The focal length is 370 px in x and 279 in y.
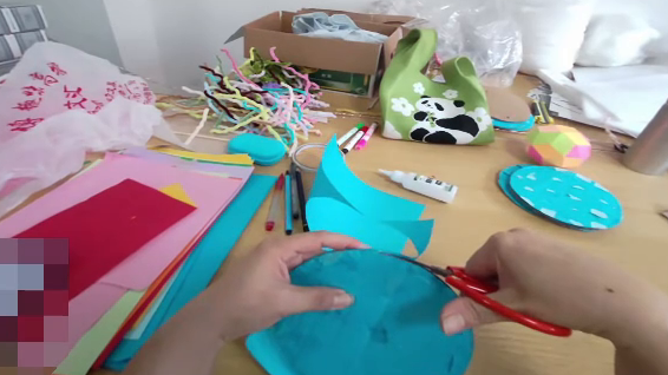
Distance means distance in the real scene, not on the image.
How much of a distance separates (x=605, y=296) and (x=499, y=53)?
0.789 metres

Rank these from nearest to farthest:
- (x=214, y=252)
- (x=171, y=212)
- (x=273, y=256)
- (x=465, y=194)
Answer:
1. (x=273, y=256)
2. (x=214, y=252)
3. (x=171, y=212)
4. (x=465, y=194)

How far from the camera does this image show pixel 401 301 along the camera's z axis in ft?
1.085

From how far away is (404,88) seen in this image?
0.695 m

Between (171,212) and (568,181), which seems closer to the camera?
(171,212)

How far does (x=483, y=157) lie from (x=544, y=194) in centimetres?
13.3

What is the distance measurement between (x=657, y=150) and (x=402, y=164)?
1.435 feet

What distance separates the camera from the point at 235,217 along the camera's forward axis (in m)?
0.521

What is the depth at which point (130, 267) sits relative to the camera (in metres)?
0.458

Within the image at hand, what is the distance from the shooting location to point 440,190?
22.03 inches

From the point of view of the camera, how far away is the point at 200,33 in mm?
1367

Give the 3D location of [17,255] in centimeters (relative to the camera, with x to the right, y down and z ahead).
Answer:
(-32.0, 8.4, 42.7)

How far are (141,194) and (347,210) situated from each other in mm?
325

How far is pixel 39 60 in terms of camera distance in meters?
0.598

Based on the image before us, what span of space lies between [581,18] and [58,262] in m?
1.203

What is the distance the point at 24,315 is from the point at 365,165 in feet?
1.528

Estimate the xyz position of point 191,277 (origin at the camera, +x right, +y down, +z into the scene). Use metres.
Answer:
(-0.152, 0.117, 0.456)

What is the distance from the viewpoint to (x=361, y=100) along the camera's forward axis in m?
0.828

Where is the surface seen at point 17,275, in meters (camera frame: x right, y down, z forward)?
(-0.321, 0.109, 0.436)

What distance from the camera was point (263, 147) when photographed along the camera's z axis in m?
0.607

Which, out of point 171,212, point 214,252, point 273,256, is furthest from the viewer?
point 171,212
